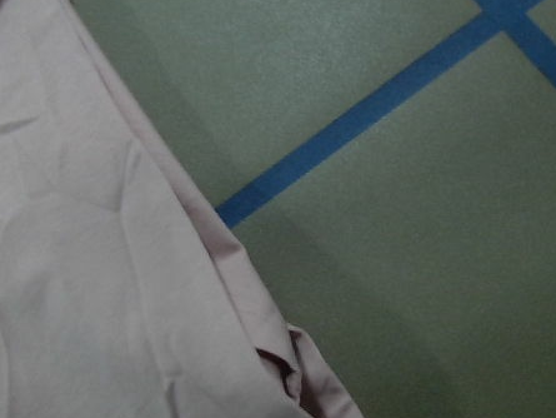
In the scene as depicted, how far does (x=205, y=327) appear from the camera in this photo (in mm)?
194

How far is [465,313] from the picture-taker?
0.18 m

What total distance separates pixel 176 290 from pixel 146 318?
1.4 cm

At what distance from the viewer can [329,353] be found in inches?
7.40

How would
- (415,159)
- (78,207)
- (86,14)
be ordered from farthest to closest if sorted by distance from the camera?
(86,14)
(78,207)
(415,159)

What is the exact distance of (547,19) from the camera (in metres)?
0.20

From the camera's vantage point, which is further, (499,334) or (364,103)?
(364,103)

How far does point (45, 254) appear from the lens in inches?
8.65

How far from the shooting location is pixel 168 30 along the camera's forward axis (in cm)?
23.6

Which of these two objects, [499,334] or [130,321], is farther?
[130,321]

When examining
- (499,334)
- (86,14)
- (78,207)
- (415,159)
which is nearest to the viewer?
(499,334)

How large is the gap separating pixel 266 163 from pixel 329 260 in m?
0.04

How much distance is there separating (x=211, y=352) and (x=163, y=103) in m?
0.10

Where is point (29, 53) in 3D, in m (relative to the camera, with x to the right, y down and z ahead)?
(-0.104, -0.065, 0.248)

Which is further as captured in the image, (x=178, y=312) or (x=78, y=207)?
(x=78, y=207)

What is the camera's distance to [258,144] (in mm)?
214

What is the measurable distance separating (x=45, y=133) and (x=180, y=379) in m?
0.11

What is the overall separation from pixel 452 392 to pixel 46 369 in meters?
0.14

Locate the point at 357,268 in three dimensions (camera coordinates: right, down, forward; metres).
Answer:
(0.027, 0.020, 0.193)

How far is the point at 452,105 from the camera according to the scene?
0.20 meters

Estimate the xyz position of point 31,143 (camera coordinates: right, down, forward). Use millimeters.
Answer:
(-98, -26, 236)

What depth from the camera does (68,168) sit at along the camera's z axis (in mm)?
227
